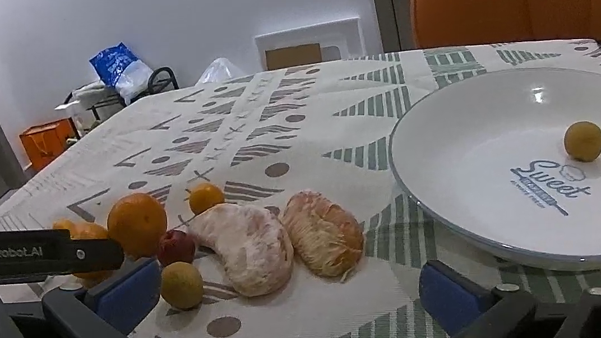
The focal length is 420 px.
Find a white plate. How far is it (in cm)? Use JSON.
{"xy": [477, 152], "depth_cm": 26.5}
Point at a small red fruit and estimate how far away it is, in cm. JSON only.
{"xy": [175, 246], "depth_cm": 24.8}
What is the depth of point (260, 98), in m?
0.47
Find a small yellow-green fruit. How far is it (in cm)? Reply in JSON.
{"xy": [181, 281], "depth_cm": 21.5}
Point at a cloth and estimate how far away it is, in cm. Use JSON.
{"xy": [275, 134], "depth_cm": 37.0}
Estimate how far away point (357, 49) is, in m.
1.68
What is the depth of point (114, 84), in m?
1.82
